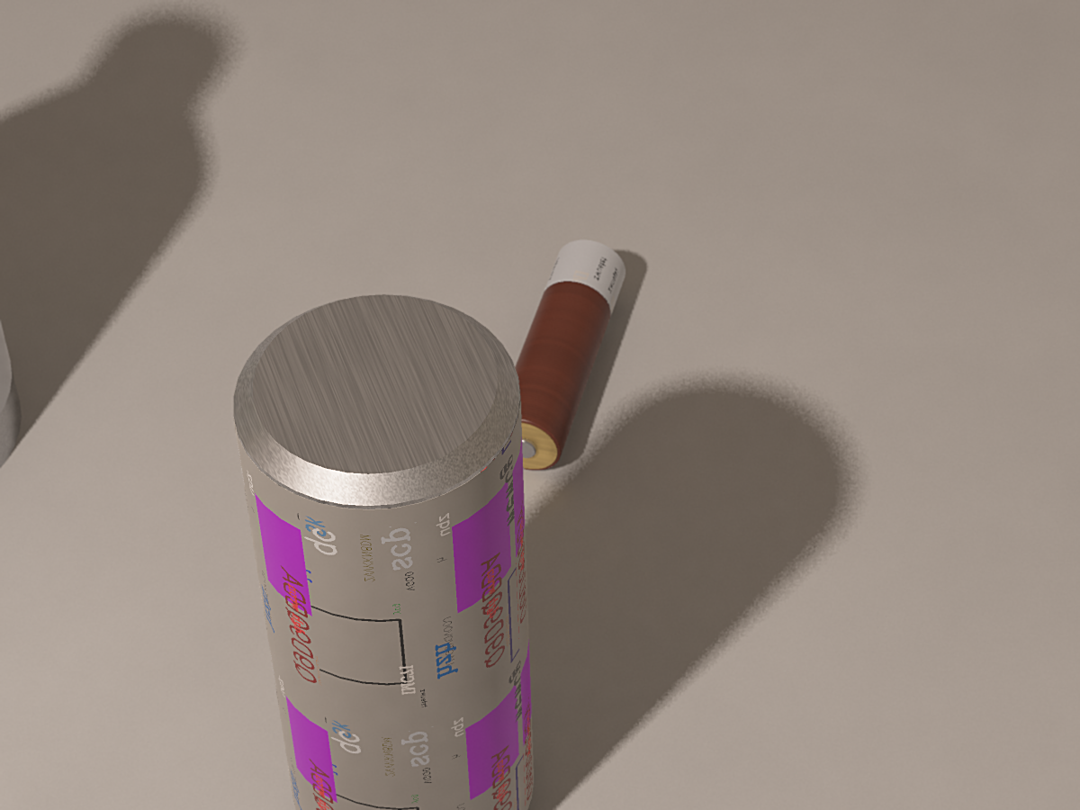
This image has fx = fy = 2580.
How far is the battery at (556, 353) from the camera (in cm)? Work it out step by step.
Real size ~ 1.8 cm
Edges: (524, 342), (592, 366)
Size in pixels = sqrt((592 - 524)**2 + (366 - 342)**2) = 72 px
Distance from the camera = focal length * real size / size in pixels = 2580 * 1.8 / 72 = 64.5 cm
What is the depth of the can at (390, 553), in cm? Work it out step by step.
Real size ~ 5.2 cm
Edges: (256, 558), (525, 549)
Size in pixels = sqrt((525 - 256)**2 + (558 - 549)**2) = 269 px
Distance from the camera = focal length * real size / size in pixels = 2580 * 5.2 / 269 = 49.9 cm
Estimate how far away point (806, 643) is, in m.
0.598
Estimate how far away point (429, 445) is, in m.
0.462
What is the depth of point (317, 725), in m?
0.516
